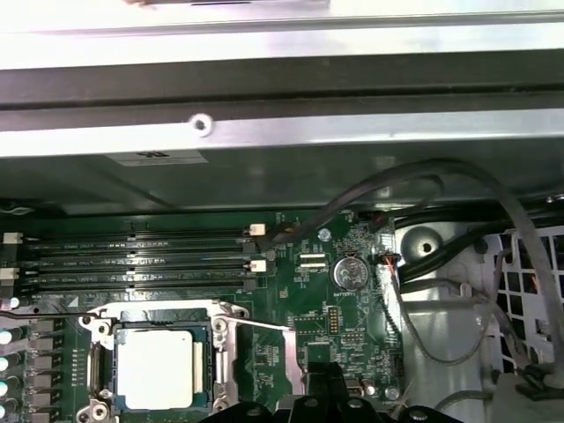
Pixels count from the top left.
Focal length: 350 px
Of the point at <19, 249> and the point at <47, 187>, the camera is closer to the point at <47, 187>.
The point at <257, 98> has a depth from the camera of 7.1 cm.
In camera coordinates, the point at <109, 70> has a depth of 7.0 cm.
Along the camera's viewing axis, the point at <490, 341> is 21.9 cm out.
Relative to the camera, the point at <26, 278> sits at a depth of 20.5 cm.
